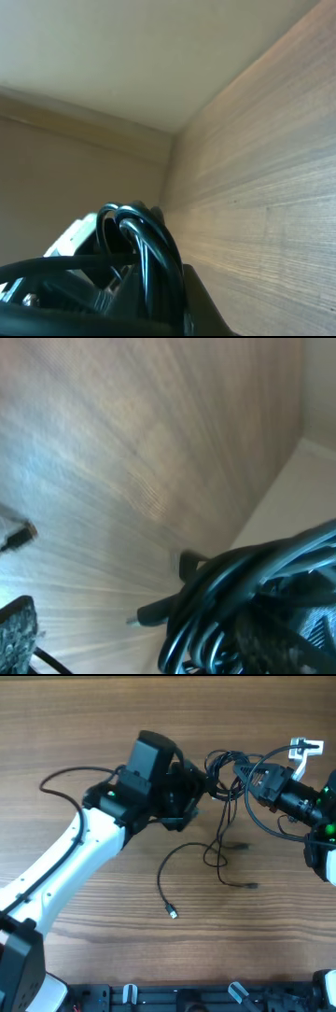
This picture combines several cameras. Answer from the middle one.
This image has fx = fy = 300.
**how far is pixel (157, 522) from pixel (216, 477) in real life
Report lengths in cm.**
approx 14.3 centimeters

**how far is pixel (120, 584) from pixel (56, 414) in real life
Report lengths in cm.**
approx 29.1 centimeters

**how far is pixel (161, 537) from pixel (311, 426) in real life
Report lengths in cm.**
approx 50.9 centimeters

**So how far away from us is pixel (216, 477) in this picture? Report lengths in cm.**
Its depth is about 52.5 centimeters.

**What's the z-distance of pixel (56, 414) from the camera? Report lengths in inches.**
9.1 inches from the camera.

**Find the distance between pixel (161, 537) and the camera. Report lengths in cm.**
Roughly 47.6 centimeters from the viewpoint.

